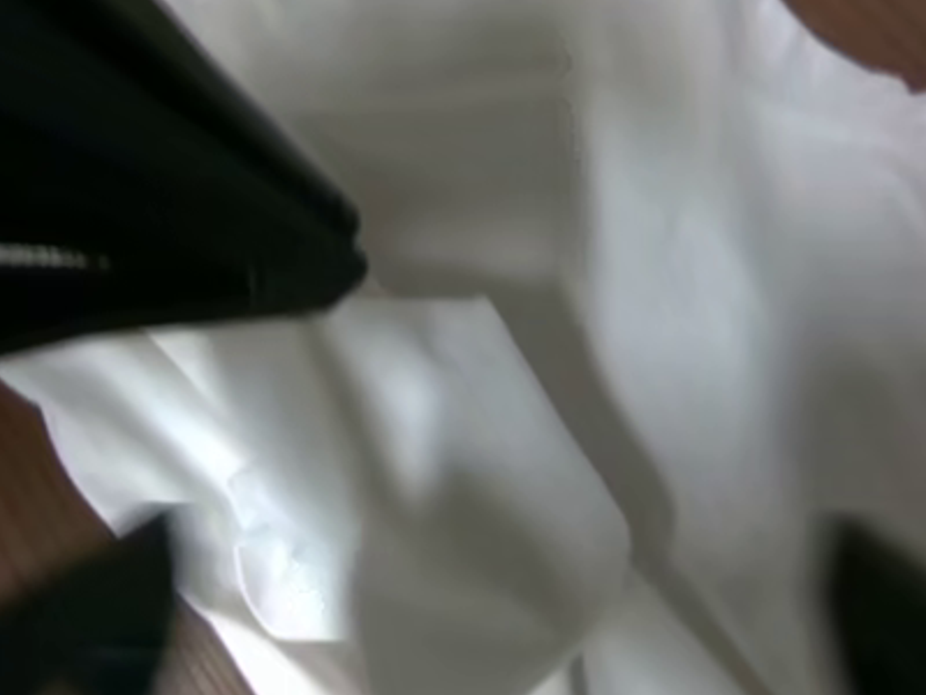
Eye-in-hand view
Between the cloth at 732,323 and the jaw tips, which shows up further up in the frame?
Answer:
The cloth at 732,323
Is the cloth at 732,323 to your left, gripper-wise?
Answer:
No
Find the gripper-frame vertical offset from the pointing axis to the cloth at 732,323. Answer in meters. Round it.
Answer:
0.04 m down
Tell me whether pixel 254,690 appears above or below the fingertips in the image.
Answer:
Below
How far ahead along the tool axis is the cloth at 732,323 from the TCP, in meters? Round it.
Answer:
0.14 m
